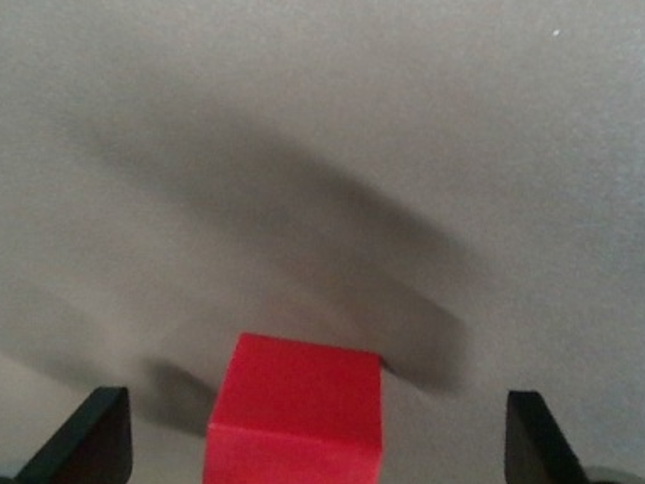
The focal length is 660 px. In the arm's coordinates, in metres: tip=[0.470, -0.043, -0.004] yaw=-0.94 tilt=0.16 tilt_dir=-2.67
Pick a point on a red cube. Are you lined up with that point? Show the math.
Red cube: at (292, 457)
Where the gripper would land: (318, 434)
Error right in the image ≈ 0.000 m
Error up in the image ≈ 0.022 m (measured in the arm's xy plane; from this camera angle, the point appears below the landing spot)
Image right, in the arm's axes = (cos(yaw), sin(yaw)) = (cos(-0.94), sin(-0.94)) = (0.590, -0.808)
Image up, in the arm's axes = (-sin(yaw), cos(yaw)) = (0.808, 0.590)
Move = error right × image right + error up × image up = 0.000 × (0.590, -0.808) + 0.022 × (0.808, 0.590) = (0.018, 0.013) m
Target = tip + move = (0.470, -0.043) + (0.018, 0.013) = (0.488, -0.030) m
Distance to move = √(0.018² + 0.013²) = 0.022 m
Lined up (within 0.02 m)? 0.022 ≥ 0.02, so no
